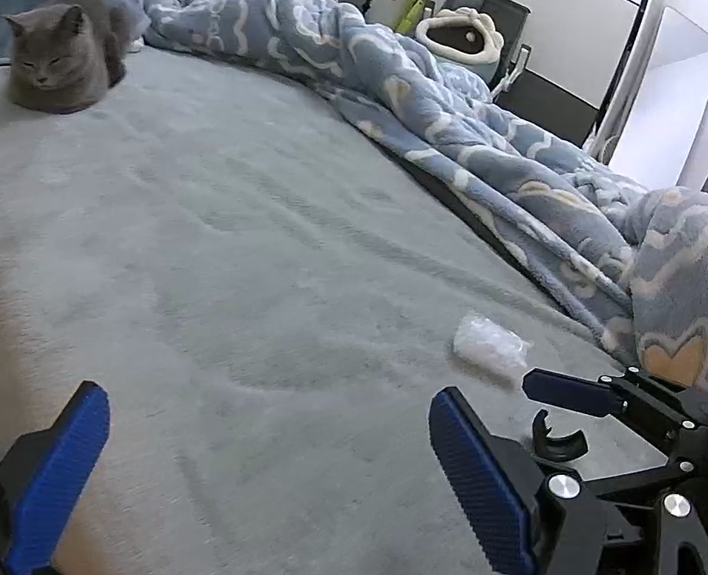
Which one is more distant from the lens: the small black clip @ 556,447 or pixel 551,504? Use a full sentence. -> For the small black clip @ 556,447 versus pixel 551,504, the deeper object is the small black clip @ 556,447.
How far is the small black clip @ 556,447 to the grey cat @ 67,59? (Unit: inches) Use a full sentence. -> The segment joining the small black clip @ 556,447 and the grey cat @ 67,59 has a length of 23.9in.
distance camera the grey cat @ 67,59
(Unit: inches) Use a full sentence. -> Looking through the camera, the grey cat @ 67,59 is about 15.6in away.
Going by depth from the camera, is pixel 631,323 the nearer one relative to pixel 317,127? Answer yes or no. -> yes
